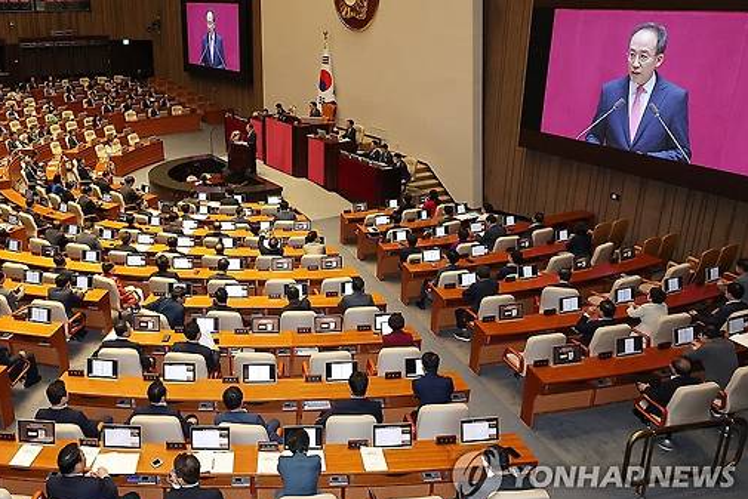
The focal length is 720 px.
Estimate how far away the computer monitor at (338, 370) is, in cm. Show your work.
Opposite edges: (324, 370), (355, 370)
Actual span ≈ 37.9 cm
Apparent span = 355 - 324 = 31 px
Distance = focal length * actual span / apparent span = 720 * 37.9 / 31 = 880.3 cm
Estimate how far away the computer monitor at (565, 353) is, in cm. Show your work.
Opposite edges: (552, 355), (582, 352)
Actual span ≈ 38.7 cm
Apparent span = sqrt((582 - 552)^2 + (355 - 352)^2) = 30 px
Distance = focal length * actual span / apparent span = 720 * 38.7 / 30 = 928.8 cm
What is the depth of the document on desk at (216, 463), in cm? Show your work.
Opposite edges: (194, 454), (234, 454)
Actual span ≈ 40.0 cm
Apparent span = 234 - 194 = 40 px
Distance = focal length * actual span / apparent span = 720 * 40.0 / 40 = 720.0 cm
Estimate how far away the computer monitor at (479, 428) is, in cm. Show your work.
Opposite edges: (459, 431), (499, 429)
Actual span ≈ 40.9 cm
Apparent span = sqrt((499 - 459)^2 + (431 - 429)^2) = 40 px
Distance = focal length * actual span / apparent span = 720 * 40.9 / 40 = 736.2 cm
